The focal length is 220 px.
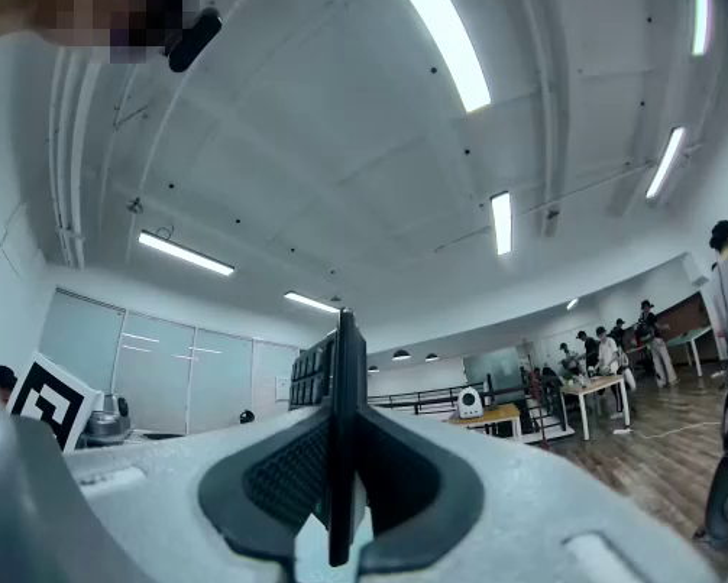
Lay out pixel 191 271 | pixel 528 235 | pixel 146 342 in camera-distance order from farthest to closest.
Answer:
1. pixel 528 235
2. pixel 191 271
3. pixel 146 342

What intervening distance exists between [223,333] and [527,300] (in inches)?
205.20

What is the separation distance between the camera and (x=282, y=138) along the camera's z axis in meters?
1.906

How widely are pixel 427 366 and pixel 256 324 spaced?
639.3cm

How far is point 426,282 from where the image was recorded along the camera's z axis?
4.511 metres

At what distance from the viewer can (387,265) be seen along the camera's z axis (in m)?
4.359

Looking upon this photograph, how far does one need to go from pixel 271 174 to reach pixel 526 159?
3.167 metres

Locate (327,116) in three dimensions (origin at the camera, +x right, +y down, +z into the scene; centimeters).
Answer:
(-32.6, -170.6, 178.4)

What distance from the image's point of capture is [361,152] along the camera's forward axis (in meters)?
2.190

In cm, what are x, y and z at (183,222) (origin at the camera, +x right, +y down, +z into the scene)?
(-265.4, -105.1, 256.1)

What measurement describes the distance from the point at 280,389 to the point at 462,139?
4755 millimetres

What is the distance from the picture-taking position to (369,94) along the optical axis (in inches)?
64.10

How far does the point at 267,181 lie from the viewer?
2.350 metres

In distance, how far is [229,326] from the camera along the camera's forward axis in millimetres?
3317

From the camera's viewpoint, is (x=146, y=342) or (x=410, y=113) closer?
(x=410, y=113)

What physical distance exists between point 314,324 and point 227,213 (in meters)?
3.143

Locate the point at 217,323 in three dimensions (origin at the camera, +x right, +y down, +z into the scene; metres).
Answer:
(-2.409, 0.524, 3.151)

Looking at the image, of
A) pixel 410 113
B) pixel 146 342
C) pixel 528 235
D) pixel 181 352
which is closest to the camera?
pixel 410 113

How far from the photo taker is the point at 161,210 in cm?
229.6

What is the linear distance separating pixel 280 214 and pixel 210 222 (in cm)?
104.0

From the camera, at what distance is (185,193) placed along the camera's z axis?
7.197 feet

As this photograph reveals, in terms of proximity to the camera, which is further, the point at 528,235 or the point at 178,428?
the point at 528,235
